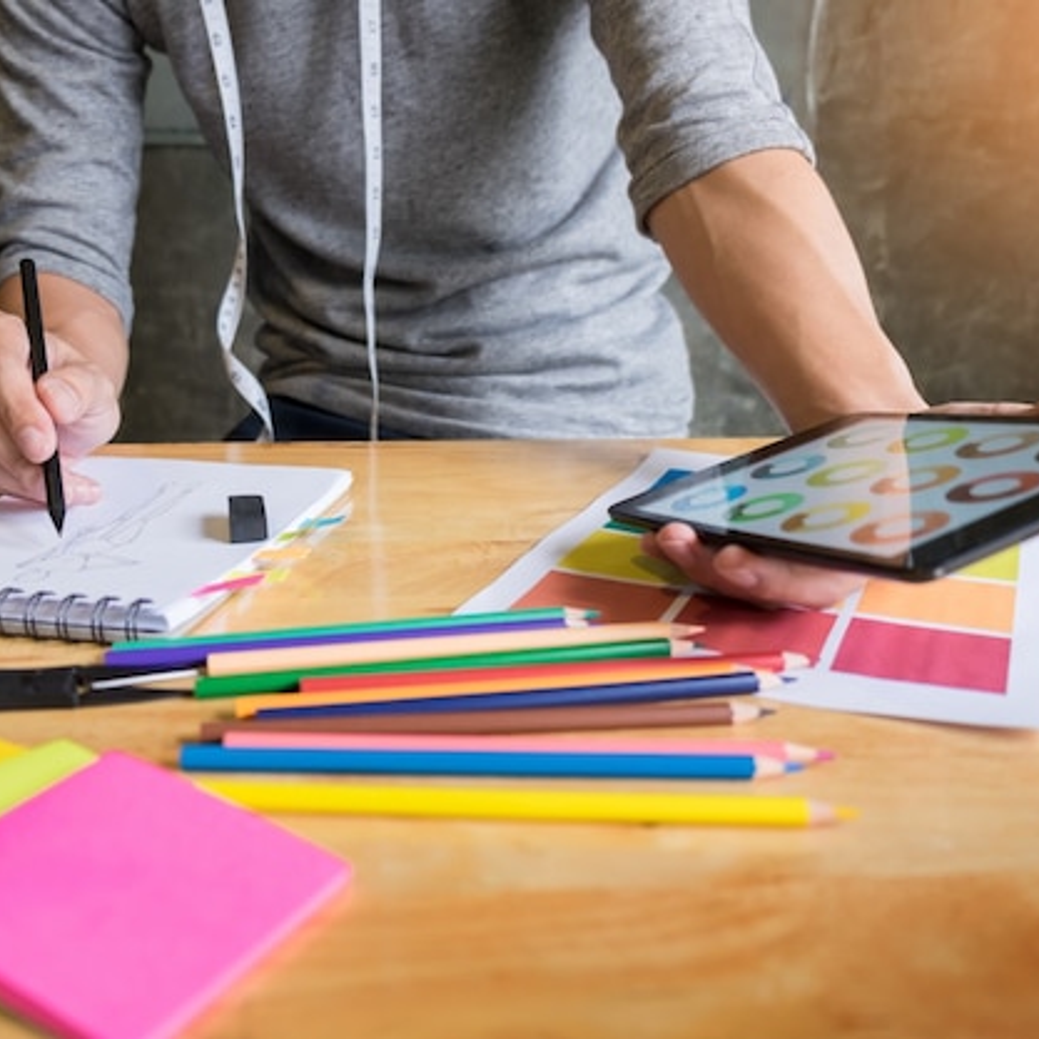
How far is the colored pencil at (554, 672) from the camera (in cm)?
43.8
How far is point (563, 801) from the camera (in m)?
0.37
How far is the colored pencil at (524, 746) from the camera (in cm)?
39.7
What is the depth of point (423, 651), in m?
0.46
